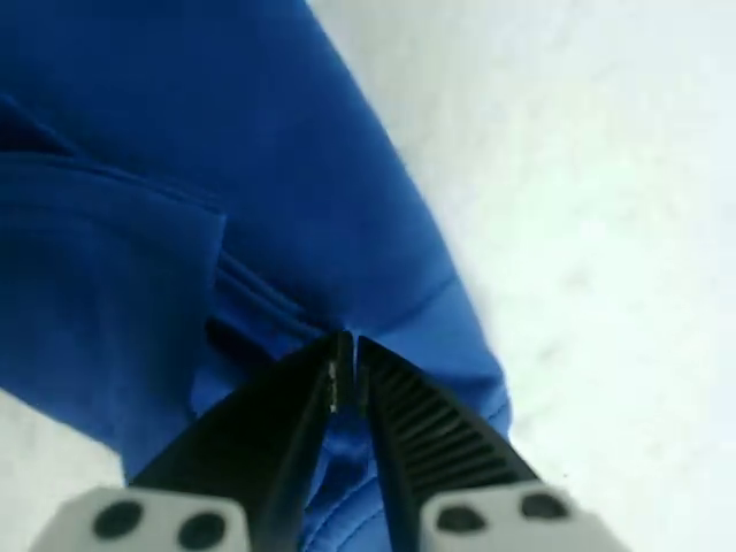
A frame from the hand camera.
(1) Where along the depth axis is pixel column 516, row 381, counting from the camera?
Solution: 15.6 centimetres.
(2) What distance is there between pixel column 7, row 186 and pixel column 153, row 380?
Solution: 5.8 centimetres.
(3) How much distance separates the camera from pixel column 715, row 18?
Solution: 12.4 centimetres.
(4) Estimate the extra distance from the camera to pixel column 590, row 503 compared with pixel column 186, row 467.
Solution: 8.8 centimetres.
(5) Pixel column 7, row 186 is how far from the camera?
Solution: 12.2 centimetres.
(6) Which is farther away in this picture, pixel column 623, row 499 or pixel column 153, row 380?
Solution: Pixel column 623, row 499.
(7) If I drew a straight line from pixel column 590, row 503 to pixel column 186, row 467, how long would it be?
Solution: 14.1 centimetres.
